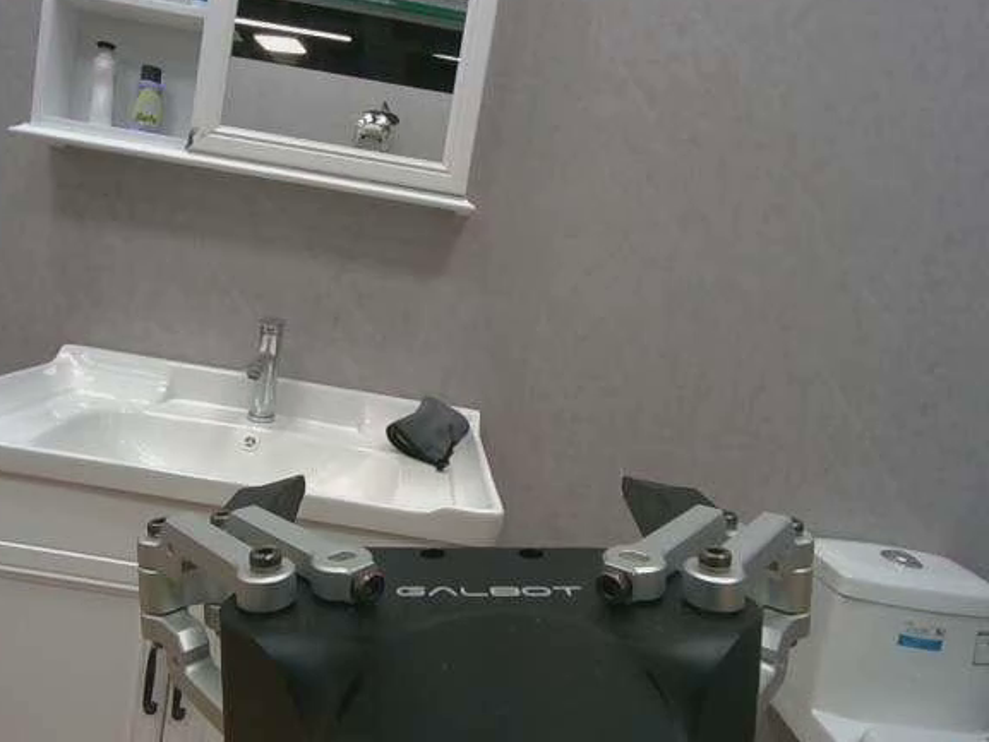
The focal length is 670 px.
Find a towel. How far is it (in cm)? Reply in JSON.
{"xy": [431, 429], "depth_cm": 108.1}
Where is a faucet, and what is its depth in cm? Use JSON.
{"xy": [266, 367], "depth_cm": 112.6}
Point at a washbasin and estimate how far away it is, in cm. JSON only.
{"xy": [98, 417], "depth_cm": 109.7}
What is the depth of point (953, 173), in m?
1.12
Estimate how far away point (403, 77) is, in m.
1.09
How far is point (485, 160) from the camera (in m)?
1.15
